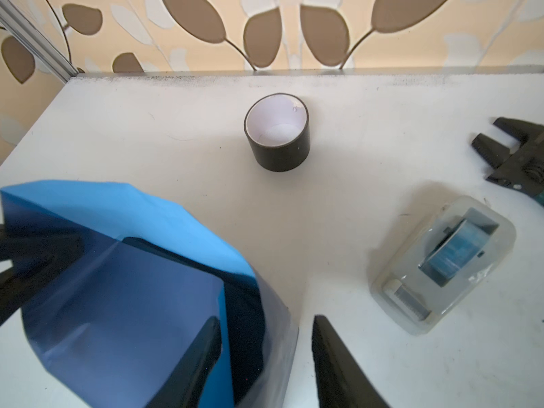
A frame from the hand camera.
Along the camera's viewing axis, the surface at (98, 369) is 4.7 in out.
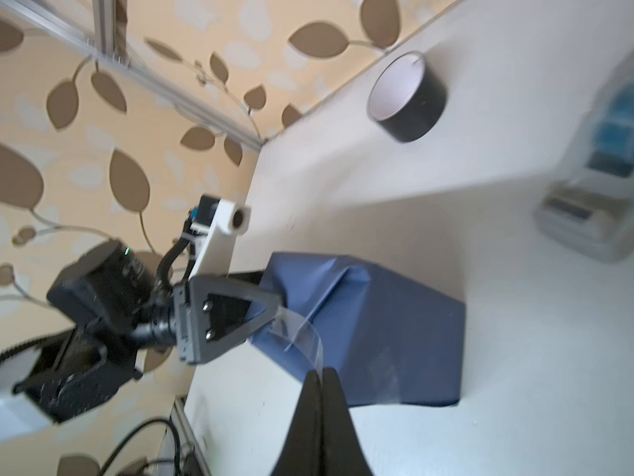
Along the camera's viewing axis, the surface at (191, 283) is 8.6 in out.
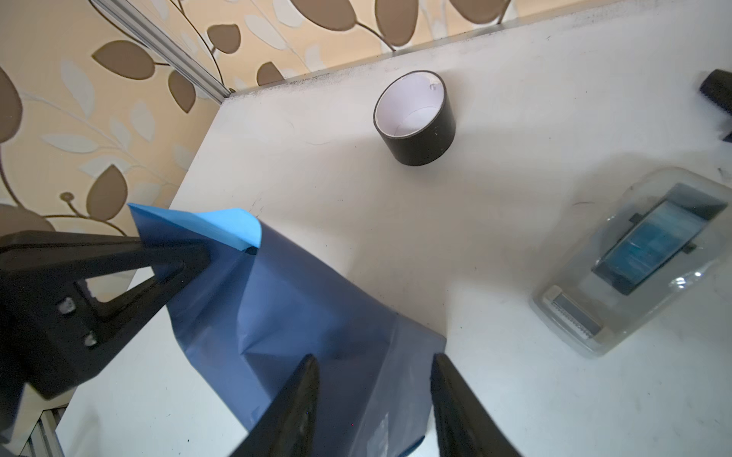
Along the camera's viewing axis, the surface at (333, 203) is 13.5 in out.
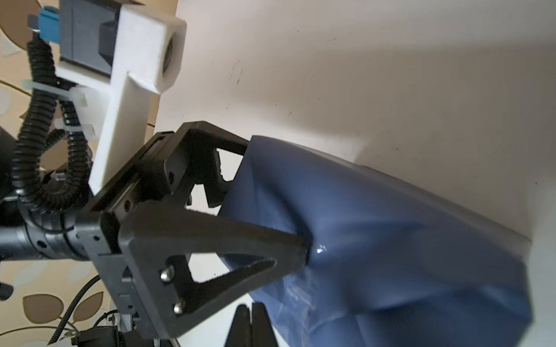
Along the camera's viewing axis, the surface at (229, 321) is 14.0 in out.
